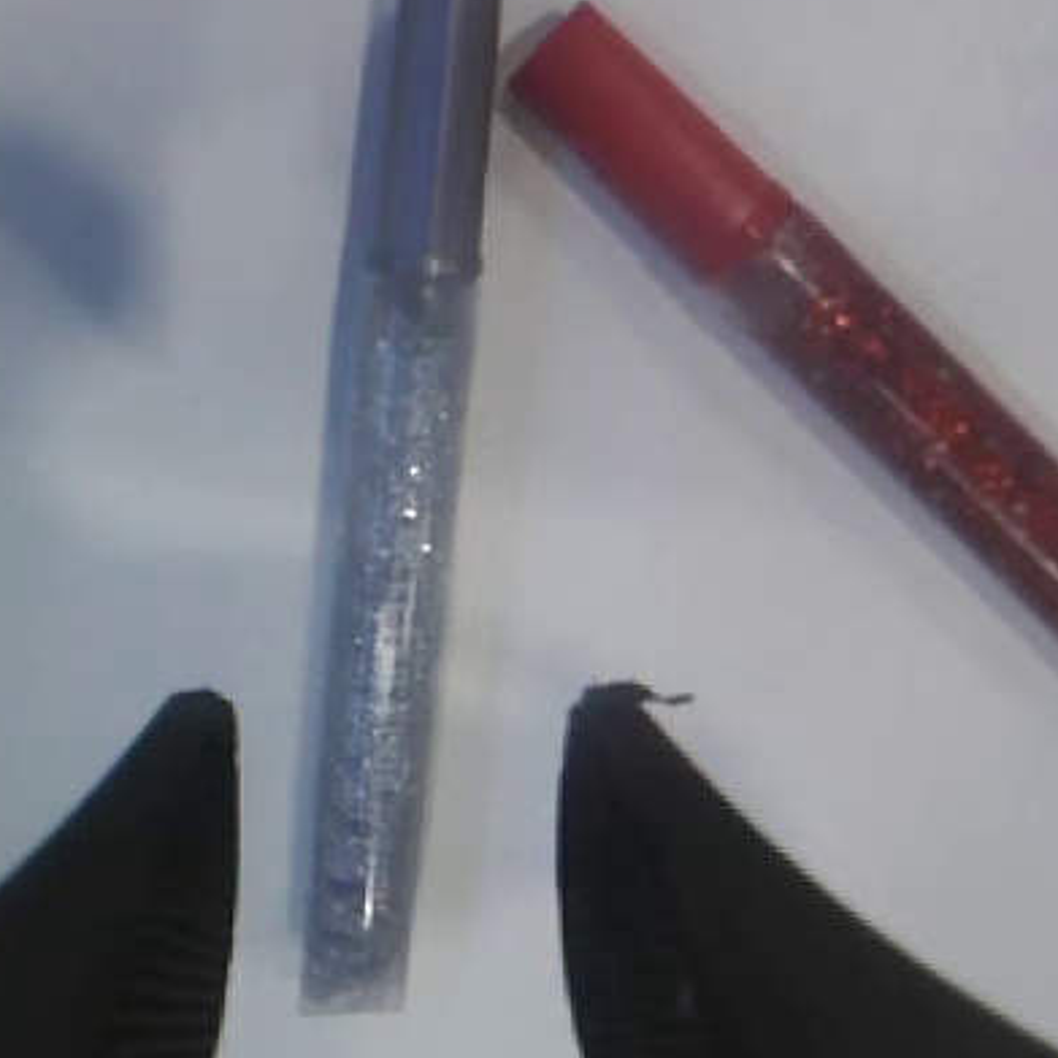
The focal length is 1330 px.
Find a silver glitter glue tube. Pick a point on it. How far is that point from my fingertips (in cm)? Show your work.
Where the fingertips would meet: at (399, 781), depth ≈ 12.0 cm
Silver glitter glue tube: at (399, 507), depth ≈ 16.1 cm
Forward = object depth − fingertip depth = 16.1 − 12.0 = 4.1 cm
Right of the fingertips ≈ 0.1 cm
Down from the fingertips ≈ -2.2 cm
Total distance = √(forward² + right² + down²) = √(4.1² + 0.1² + (-2.2)²) = 4.7 cm
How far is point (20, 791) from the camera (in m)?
0.182
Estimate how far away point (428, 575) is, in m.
0.165
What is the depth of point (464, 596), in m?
0.171
